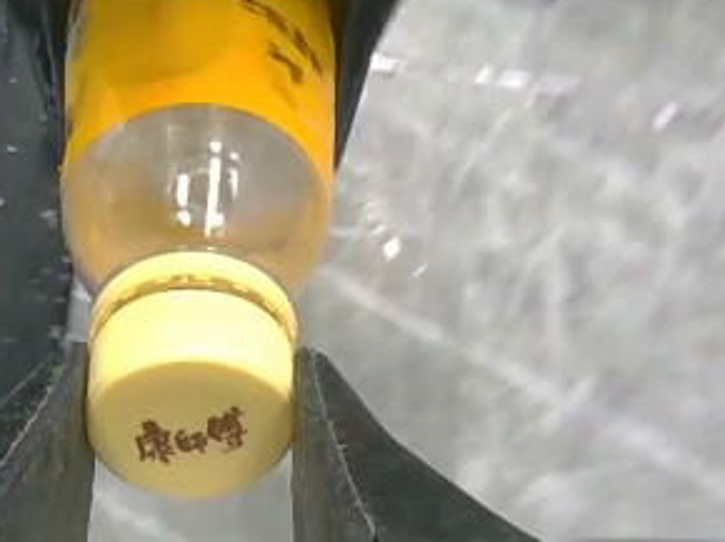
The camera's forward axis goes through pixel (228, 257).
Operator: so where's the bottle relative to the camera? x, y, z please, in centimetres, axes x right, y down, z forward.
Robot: -0.4, -2.8, 16.0
